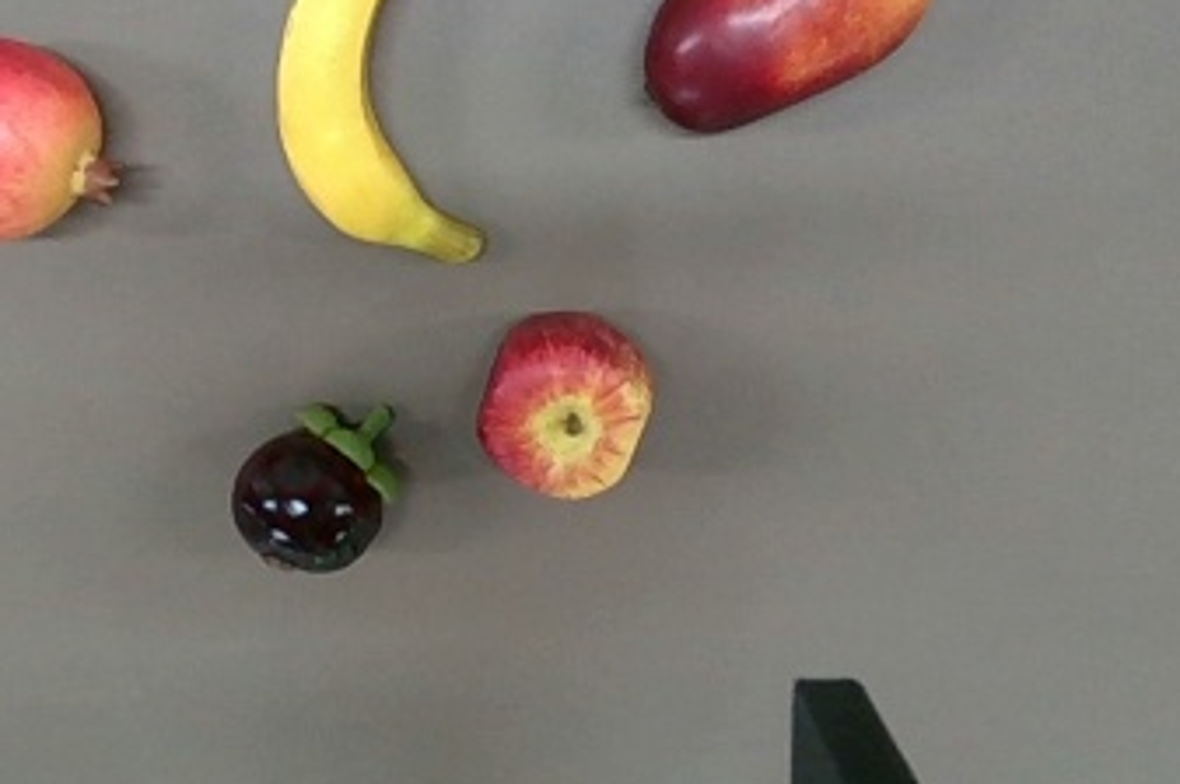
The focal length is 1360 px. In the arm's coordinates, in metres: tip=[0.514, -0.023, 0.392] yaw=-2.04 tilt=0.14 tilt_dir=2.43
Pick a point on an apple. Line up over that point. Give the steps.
Apple: at (568, 404)
Going straight down, the gripper lands at: (494, 135)
Gap right in the image ≈ 0.027 m
Gap up in the image ≈ -0.092 m
Image right, in the arm's axes = (cos(yaw), sin(yaw)) = (cos(-2.04), sin(-2.04)) = (-0.452, -0.892)
Image up, in the arm's axes = (-sin(yaw), cos(yaw)) = (0.892, -0.452)
Move = gap right × image right + gap up × image up = 0.027 × (-0.452, -0.892) + (-0.092) × (0.892, -0.452) = (-0.094, 0.018) m
Target = tip + move = (0.514, -0.023) + (-0.094, 0.018) = (0.420, -0.005) m
Length of the move = √((-0.094)² + 0.018²) = 0.096 m
Lined up before the move (within 0.02 m)? 0.096 ≥ 0.02, so no
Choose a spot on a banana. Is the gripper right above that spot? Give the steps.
Banana: at (355, 15)
Going straight down, the gripper lands at: (494, 135)
Gap right in the image ≈ -0.050 m
Gap up in the image ≈ 0.052 m
Image right, in the arm's axes = (cos(yaw), sin(yaw)) = (cos(-2.04), sin(-2.04)) = (-0.452, -0.892)
Image up, in the arm's axes = (-sin(yaw), cos(yaw)) = (0.892, -0.452)
Move = gap right × image right + gap up × image up = -0.050 × (-0.452, -0.892) + 0.052 × (0.892, -0.452) = (0.069, 0.021) m
Target = tip + move = (0.514, -0.023) + (0.069, 0.021) = (0.583, -0.002) m
Length of the move = √(0.069² + 0.021²) = 0.072 m
Lined up (within 0.02 m)? 0.072 ≥ 0.02, so no
